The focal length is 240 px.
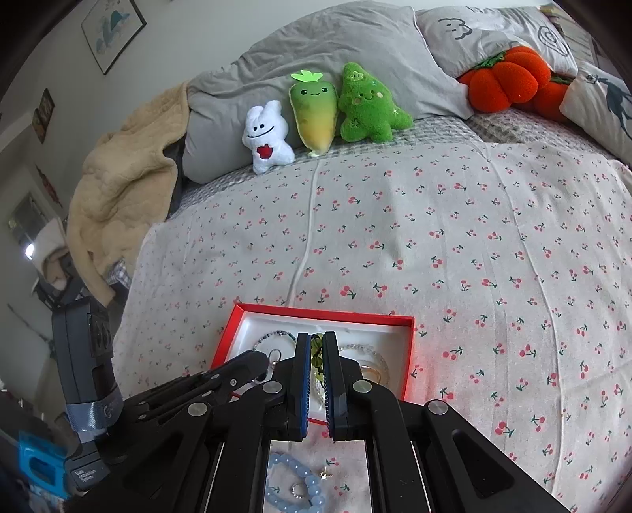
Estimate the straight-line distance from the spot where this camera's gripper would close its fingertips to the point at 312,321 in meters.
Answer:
0.089

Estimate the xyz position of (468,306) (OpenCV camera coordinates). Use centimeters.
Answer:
(14.6, 2.8, 20.2)

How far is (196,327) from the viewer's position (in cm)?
32.7

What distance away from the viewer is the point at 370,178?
1.099 feet

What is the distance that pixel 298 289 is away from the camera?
293 mm

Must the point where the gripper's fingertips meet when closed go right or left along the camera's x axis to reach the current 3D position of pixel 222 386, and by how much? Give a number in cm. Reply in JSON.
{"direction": "left", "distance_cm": 6.5}

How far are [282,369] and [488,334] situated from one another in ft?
0.641

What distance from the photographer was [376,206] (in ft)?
1.028

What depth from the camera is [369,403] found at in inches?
2.72

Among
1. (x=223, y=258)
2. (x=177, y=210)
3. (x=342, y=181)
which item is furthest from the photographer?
(x=177, y=210)

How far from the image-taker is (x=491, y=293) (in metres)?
0.201

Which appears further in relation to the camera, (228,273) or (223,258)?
(223,258)

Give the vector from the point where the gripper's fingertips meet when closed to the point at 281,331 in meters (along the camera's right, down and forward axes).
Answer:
(-0.036, 0.015, 0.099)

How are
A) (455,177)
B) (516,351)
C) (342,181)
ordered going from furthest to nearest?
(342,181) → (455,177) → (516,351)

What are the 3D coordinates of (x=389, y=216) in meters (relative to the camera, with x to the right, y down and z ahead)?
(0.093, -0.079, 0.296)

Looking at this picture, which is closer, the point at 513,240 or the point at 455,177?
the point at 513,240

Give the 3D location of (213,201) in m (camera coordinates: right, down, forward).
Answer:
(-0.219, -0.162, 0.466)

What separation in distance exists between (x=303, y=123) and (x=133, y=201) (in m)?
0.681

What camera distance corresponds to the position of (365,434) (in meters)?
0.064

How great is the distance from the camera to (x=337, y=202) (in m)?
0.346

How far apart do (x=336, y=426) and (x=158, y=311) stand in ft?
1.513

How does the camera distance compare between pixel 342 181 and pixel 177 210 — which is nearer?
pixel 342 181

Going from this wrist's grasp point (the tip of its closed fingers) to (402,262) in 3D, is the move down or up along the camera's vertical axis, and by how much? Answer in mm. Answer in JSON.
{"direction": "up", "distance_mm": 54}

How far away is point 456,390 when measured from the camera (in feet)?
0.555

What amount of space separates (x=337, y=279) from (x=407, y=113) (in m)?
0.433

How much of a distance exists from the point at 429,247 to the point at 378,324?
13.0 centimetres

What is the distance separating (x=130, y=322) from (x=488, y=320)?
71.8 cm
